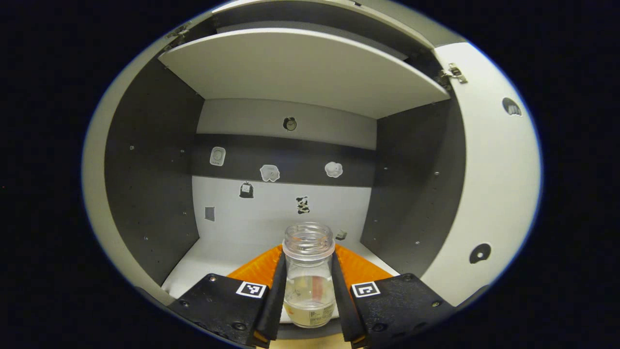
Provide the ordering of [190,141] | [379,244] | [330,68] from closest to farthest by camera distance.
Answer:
[330,68] → [190,141] → [379,244]

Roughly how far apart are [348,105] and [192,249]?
568 mm

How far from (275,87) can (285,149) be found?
0.16 meters

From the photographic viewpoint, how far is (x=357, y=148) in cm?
38.6

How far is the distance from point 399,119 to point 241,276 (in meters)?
0.42

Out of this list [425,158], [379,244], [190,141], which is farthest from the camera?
[379,244]

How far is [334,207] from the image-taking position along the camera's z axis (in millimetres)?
396

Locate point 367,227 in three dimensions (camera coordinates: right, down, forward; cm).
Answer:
(16.8, 16.7, 40.9)

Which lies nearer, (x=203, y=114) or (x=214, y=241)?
(x=203, y=114)

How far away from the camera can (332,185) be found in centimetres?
38.5

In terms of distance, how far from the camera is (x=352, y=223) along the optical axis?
0.42 m

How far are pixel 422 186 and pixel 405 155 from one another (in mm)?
92

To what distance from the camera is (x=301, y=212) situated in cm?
37.9

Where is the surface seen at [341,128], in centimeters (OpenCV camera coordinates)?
(8.0, -14.2, 37.2)

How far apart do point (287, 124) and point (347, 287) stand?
0.36 m

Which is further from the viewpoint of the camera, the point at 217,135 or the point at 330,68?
the point at 217,135

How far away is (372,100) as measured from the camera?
0.906 ft

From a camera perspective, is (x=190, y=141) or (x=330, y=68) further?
(x=190, y=141)

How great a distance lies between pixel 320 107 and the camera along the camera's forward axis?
0.35 metres

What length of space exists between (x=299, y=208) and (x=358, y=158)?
0.21 meters

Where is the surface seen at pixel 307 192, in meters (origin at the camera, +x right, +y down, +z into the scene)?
(-0.005, 0.043, 0.375)

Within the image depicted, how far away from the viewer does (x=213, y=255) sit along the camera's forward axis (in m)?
0.29

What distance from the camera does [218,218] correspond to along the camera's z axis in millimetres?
337
